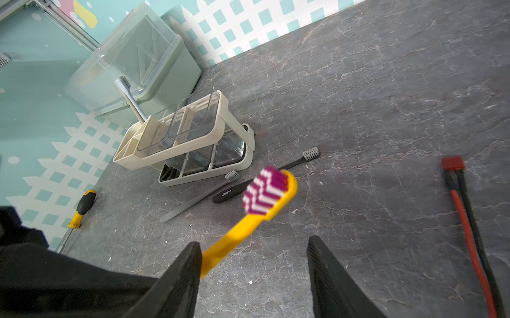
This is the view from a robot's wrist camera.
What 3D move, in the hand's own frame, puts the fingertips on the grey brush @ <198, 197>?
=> left 9.7 cm / down 12.4 cm / forward 19.6 cm
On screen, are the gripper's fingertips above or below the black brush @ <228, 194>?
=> below
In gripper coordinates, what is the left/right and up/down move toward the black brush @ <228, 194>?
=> left 3.7 cm / down 9.6 cm
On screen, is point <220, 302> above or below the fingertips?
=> below
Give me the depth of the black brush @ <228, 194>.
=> 28.9 cm
